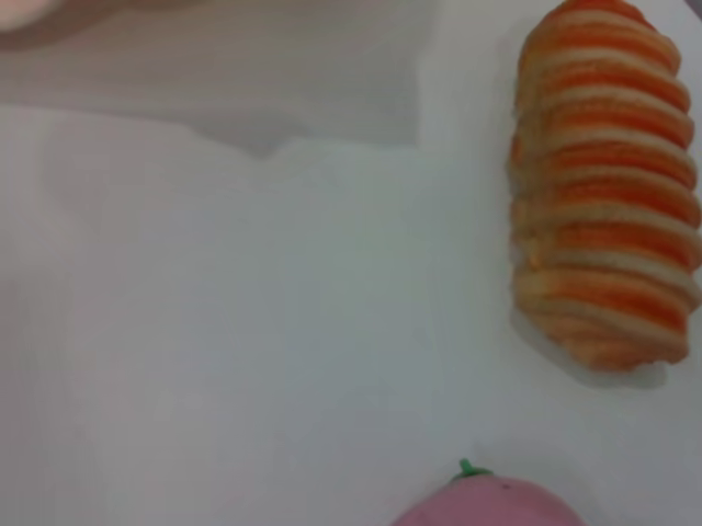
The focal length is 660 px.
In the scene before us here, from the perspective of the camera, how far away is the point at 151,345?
0.686ft

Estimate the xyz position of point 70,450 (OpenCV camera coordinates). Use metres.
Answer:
(-0.083, 0.054, 0.194)

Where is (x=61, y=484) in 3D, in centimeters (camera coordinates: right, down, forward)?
(-8.4, 6.3, 19.0)

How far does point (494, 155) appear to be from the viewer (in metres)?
0.256

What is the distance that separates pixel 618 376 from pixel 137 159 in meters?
0.181

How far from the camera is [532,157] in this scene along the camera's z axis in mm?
235

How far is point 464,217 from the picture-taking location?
0.243 metres

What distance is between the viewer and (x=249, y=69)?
256 mm

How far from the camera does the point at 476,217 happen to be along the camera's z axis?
24.4cm

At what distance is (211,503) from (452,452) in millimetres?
74

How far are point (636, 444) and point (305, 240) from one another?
12.8 centimetres

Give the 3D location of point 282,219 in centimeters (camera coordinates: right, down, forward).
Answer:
(-2.7, -1.6, 23.3)

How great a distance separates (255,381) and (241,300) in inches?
1.09

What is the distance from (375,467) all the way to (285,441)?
0.029 metres

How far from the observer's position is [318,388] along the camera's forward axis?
211 millimetres

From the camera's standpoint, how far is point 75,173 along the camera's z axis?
0.229 metres

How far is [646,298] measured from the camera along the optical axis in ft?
0.669

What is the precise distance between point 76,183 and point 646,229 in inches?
7.38
